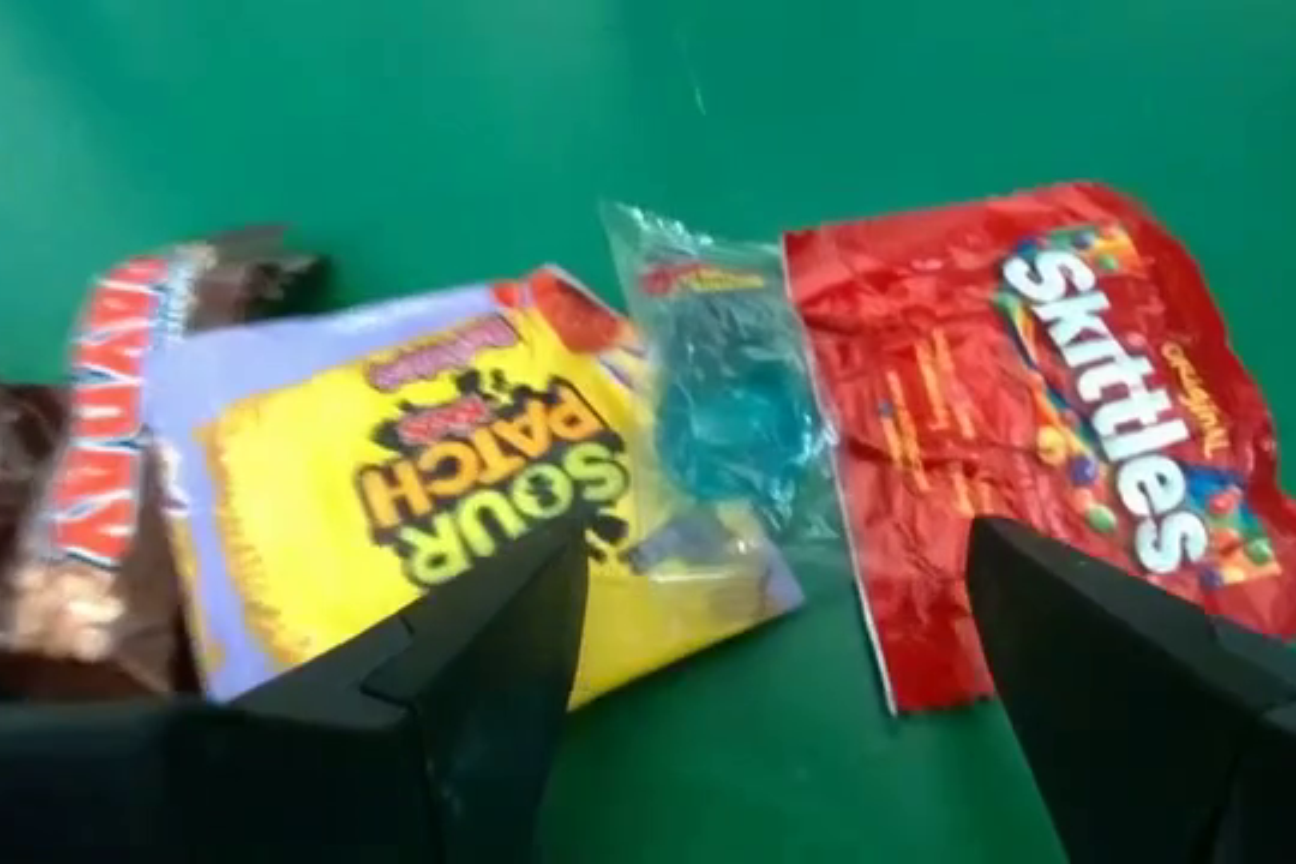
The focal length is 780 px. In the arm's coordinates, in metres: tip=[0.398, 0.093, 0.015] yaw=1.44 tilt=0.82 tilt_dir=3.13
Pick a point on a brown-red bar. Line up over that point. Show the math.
Brown-red bar: at (94, 483)
Spot straight below the gripper: (779, 581)
Error right in the image ≈ -0.103 m
Error up in the image ≈ 0.013 m
Image right, in the arm's axes = (cos(yaw), sin(yaw)) = (cos(1.44), sin(1.44)) = (0.130, 0.991)
Image up, in the arm's axes = (-sin(yaw), cos(yaw)) = (-0.991, 0.130)
Move = error right * image right + error up * image up = -0.103 * (0.130, 0.991) + 0.013 * (-0.991, 0.130) = (-0.026, -0.100) m
New position = tip + move = (0.398, 0.093) + (-0.026, -0.100) = (0.372, -0.007) m
Length of the move = sqrt((-0.026)^2 + (-0.100)^2) = 0.103 m
Lined up before the move (within 0.02 m)? 0.103 >= 0.02, so no
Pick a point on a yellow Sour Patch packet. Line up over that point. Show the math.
Yellow Sour Patch packet: at (430, 490)
Spot straight below the gripper: (779, 581)
Error right in the image ≈ -0.051 m
Error up in the image ≈ 0.012 m
Image right, in the arm's axes = (cos(yaw), sin(yaw)) = (cos(1.44), sin(1.44)) = (0.130, 0.991)
Image up, in the arm's axes = (-sin(yaw), cos(yaw)) = (-0.991, 0.130)
Move = error right * image right + error up * image up = -0.051 * (0.130, 0.991) + 0.012 * (-0.991, 0.130) = (-0.019, -0.049) m
New position = tip + move = (0.398, 0.093) + (-0.019, -0.049) = (0.379, 0.044) m
Length of the move = sqrt((-0.019)^2 + (-0.049)^2) = 0.053 m
Lined up before the move (within 0.02 m)? 0.053 >= 0.02, so no
